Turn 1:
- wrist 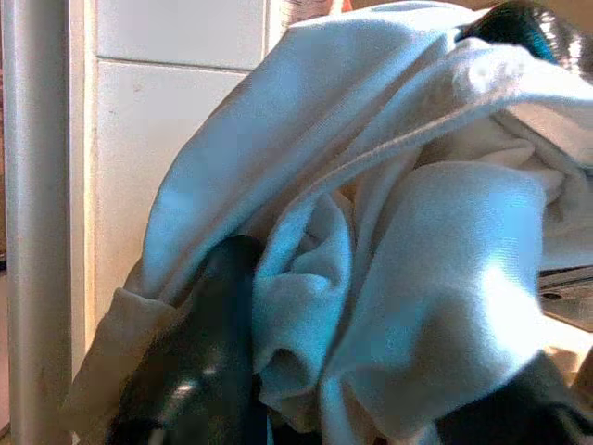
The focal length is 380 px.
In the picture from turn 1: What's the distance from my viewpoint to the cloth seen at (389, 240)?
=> 6.6 centimeters
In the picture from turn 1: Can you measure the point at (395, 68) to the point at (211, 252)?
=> 5.6 centimeters
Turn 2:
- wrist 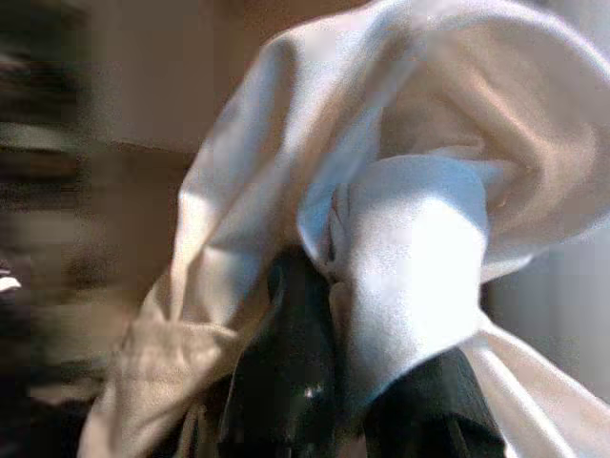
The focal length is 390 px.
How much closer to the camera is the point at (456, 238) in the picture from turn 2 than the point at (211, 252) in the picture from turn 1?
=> 2.3 centimeters
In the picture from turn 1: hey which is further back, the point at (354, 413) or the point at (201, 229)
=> The point at (201, 229)
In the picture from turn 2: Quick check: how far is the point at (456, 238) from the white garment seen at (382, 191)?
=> 1.5 centimeters
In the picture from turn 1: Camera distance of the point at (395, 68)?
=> 7.6 centimeters
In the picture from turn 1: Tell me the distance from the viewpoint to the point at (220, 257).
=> 8.1 centimeters
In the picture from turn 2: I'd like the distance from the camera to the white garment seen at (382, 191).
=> 6.8 centimeters
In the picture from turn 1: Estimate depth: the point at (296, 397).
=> 7.1 centimeters
